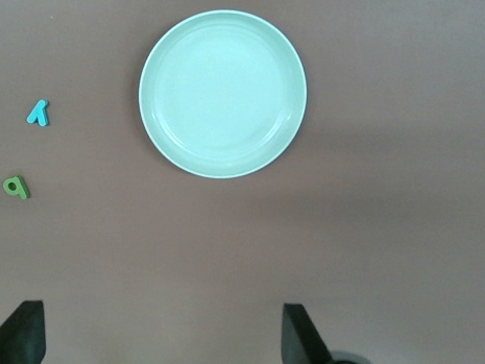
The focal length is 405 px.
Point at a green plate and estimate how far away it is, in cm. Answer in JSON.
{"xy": [222, 94], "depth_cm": 49.7}
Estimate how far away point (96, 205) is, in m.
0.545
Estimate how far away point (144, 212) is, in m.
0.549
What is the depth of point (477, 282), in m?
0.591
